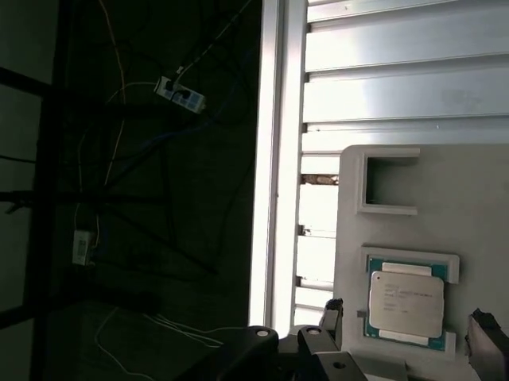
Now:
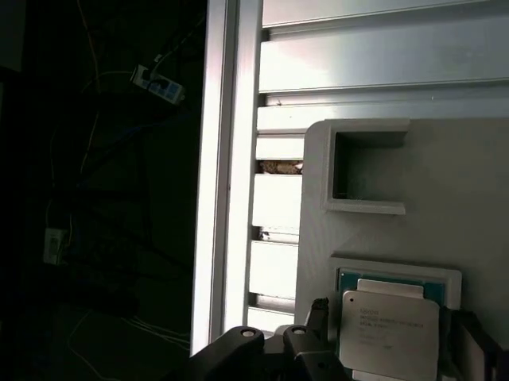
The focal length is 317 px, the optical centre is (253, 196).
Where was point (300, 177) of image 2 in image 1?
[336, 187]
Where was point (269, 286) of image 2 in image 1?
[312, 270]
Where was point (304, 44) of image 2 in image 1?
[338, 84]
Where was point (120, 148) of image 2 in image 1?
[144, 154]
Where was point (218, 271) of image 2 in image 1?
[271, 260]
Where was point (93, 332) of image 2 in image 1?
[119, 329]
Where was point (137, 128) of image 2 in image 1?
[161, 136]
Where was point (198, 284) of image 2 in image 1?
[255, 271]
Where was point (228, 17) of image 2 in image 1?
[277, 63]
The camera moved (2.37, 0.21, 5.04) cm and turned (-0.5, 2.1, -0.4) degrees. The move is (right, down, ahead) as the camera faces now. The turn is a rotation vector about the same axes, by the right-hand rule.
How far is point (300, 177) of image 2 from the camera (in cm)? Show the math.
Match in image 1: (336, 187)
Lens distortion: small
With the camera's turn undone = (336, 187) rotated by (0.5, -2.1, 0.4) degrees = (324, 185)
Parallax in x = 324 - 300 = 24 px
Pixels from centre = 324 - 253 = 71 px
Depth = (focal length · move right - pixels from centre · move ahead) / parallax = (317 · 2.37 - 71 · 5.04) / 24 = (751.29 - 357.84) / 24 = 393.45 / 24 = 16.4 cm
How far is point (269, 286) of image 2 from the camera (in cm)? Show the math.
Match in image 1: (312, 270)
Lens distortion: small
With the camera's turn undone = (312, 270) rotated by (0.5, -2.1, 0.4) degrees = (299, 267)
Parallax in x = 299 - 269 = 30 px
Pixels from centre = 299 - 253 = 46 px
Depth = (focal length · move right - pixels from centre · move ahead) / parallax = (317 · 2.37 - 46 · 5.04) / 30 = (751.29 - 231.84) / 30 = 519.45 / 30 = 17.3 cm
